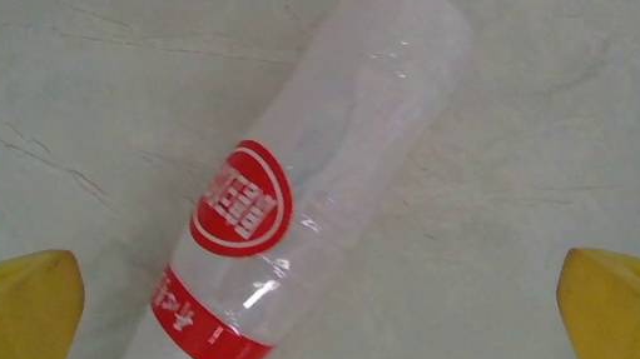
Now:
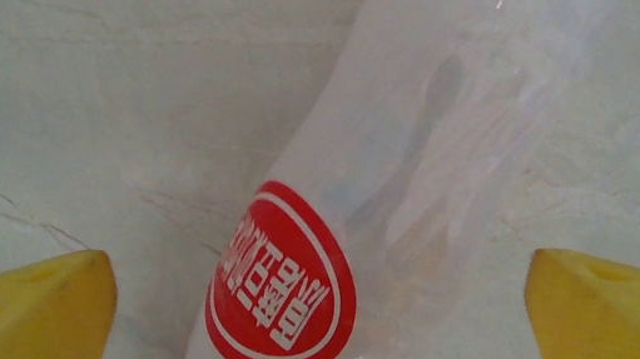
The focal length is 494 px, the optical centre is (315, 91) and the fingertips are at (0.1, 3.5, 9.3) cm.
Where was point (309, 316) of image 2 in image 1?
[262, 218]
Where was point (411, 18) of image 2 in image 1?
[345, 46]
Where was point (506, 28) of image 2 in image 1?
[404, 58]
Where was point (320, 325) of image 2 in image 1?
[268, 222]
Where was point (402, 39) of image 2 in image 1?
[338, 59]
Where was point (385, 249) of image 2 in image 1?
[314, 188]
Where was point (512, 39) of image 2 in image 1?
[407, 65]
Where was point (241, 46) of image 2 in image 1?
[227, 58]
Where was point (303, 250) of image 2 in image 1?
[262, 178]
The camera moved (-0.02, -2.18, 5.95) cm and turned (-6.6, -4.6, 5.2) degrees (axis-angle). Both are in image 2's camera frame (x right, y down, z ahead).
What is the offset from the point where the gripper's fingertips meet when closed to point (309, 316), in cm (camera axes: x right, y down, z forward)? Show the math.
Match in image 1: (262, 218)
Lens distortion: small
Without the rotation = (262, 218) rotated by (6.6, 4.6, -5.2) degrees = (311, 161)
Shift in y = 161 - 316 = -155 px
Pixels from centre = 161 - 91 = 70 px
Depth = (focal length · move down - pixels from centre · move ahead) / shift = (494 · (-2.18) - 70 · 5.95) / (-155) = (-1076.92 - 416.5) / (-155) = -1493.42 / (-155) = 9.6 cm
Right of the camera = (x - centre x) · depth / focal length = (309 - 315) · 9.6 / 494 = -0.1 cm
Down from the camera = (y - centre y) · depth / focal length = (316 - 91) · 9.6 / 494 = 4.4 cm
Offset = (right, down, depth) - fingertips = (-0.1, 4.4, 9.6) - (0.1, 3.5, 9.3) = (-0.2, 0.9, 0.3) cm
If I closed now, would that point be between the fingertips? maybe
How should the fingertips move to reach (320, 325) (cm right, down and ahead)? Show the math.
Match in image 1: (268, 222)
Lens distortion: small
Without the rotation = (268, 222) rotated by (6.6, 4.6, -5.2) degrees = (318, 164)
Shift in y = 164 - 325 = -161 px
Pixels from centre = 164 - 91 = 73 px
Depth = (focal length · move down - pixels from centre · move ahead) / shift = (494 · (-2.18) - 73 · 5.95) / (-161) = (-1076.92 - 434.35) / (-161) = -1511.27 / (-161) = 9.4 cm
Right of the camera = (x - centre x) · depth / focal length = (320 - 315) · 9.4 / 494 = 0.1 cm
Down from the camera = (y - centre y) · depth / focal length = (325 - 91) · 9.4 / 494 = 4.5 cm
Offset = (right, down, depth) - fingertips = (0.1, 4.5, 9.4) - (0.1, 3.5, 9.3) = (0.0, 1.0, 0.1) cm
If I closed now, would that point be between the fingertips? yes
